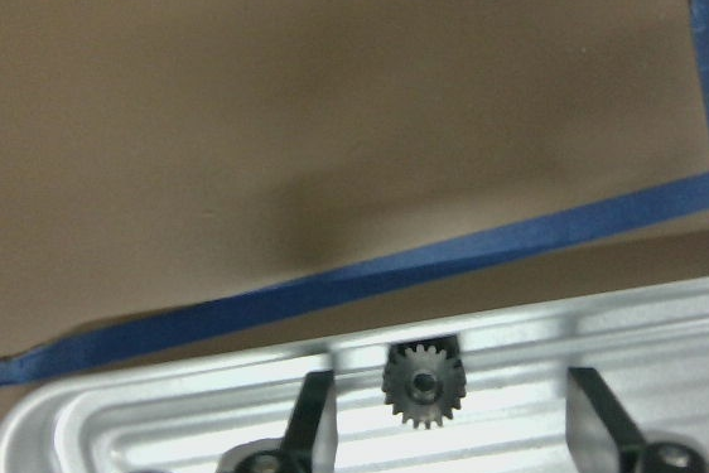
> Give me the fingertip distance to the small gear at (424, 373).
18 millimeters
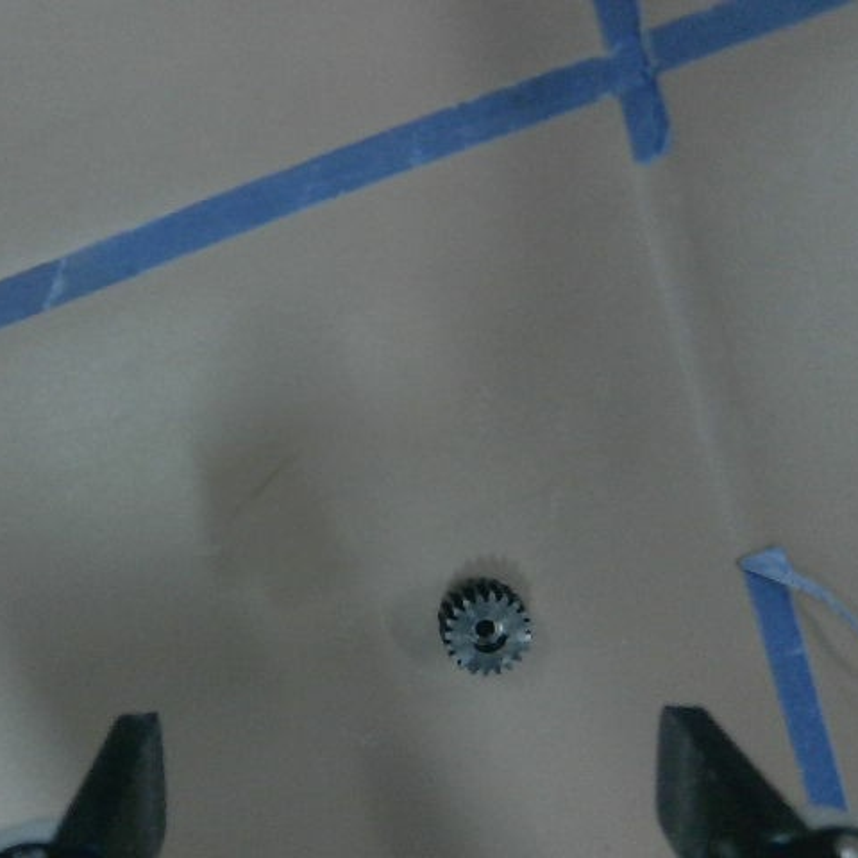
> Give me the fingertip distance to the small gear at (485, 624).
56 millimeters
